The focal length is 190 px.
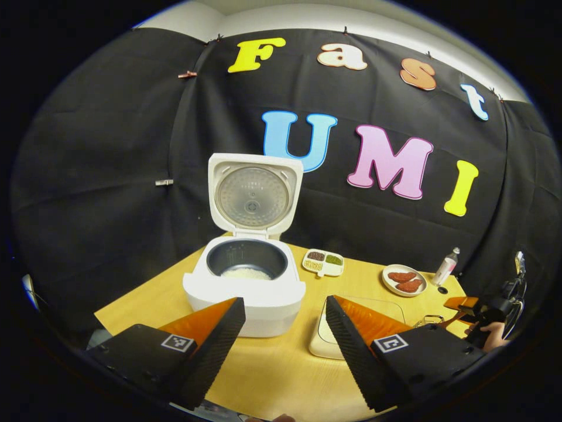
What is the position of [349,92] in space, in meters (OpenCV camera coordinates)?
(0.293, -0.590, 0.621)

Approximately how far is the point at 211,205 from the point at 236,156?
16.5 cm

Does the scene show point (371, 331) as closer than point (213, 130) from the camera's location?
Yes

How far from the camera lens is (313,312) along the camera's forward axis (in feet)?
1.464

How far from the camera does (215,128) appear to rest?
0.820 m

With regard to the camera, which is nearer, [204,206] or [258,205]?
[258,205]

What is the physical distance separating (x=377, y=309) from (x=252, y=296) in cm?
43.2

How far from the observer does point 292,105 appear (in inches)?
28.10

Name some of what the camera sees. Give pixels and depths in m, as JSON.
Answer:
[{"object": "rice cooker", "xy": [246, 290], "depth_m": 0.280}]

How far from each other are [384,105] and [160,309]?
3.737 feet

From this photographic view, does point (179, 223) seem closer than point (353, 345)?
No

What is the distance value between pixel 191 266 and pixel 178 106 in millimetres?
944

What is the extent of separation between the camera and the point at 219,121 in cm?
80.8

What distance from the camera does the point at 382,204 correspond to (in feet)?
2.350

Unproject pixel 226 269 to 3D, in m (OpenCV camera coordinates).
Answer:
(-0.159, 0.191, 0.502)

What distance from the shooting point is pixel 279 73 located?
0.673 meters

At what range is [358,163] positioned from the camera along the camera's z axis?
0.706 metres

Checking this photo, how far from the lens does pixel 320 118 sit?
2.287 ft
